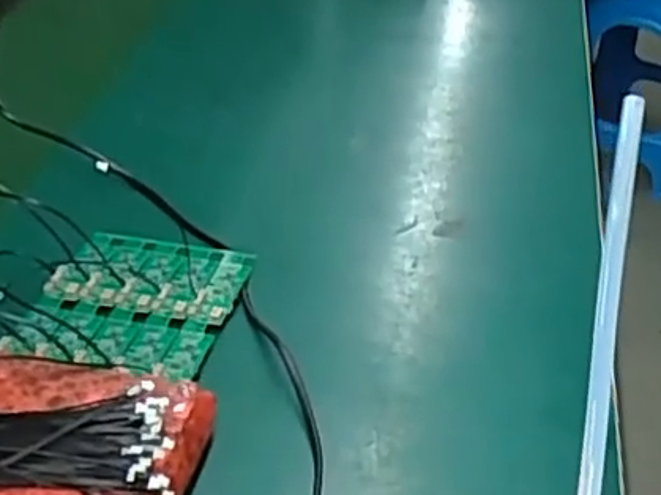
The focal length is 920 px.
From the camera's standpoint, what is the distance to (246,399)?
22.38 inches

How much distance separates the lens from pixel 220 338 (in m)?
0.601

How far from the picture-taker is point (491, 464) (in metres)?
0.522

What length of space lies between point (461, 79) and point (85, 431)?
0.525 meters

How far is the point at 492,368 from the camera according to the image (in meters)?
0.580

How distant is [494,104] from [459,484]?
0.431 meters

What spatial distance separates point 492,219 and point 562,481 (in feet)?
0.812

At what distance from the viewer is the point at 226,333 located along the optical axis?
606 millimetres

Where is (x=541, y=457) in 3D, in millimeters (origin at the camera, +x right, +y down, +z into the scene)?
(124, 122, 523)

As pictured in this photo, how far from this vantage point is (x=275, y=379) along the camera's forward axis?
0.578 metres

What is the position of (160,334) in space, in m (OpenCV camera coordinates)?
(-0.103, 0.055, 0.600)

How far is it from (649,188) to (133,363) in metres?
1.550

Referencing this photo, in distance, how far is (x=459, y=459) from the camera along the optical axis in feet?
1.725

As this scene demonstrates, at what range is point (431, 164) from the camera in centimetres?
76.4

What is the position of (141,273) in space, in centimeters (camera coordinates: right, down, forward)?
(-12.1, 1.7, 63.7)

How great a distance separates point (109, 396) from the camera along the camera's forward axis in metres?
0.518
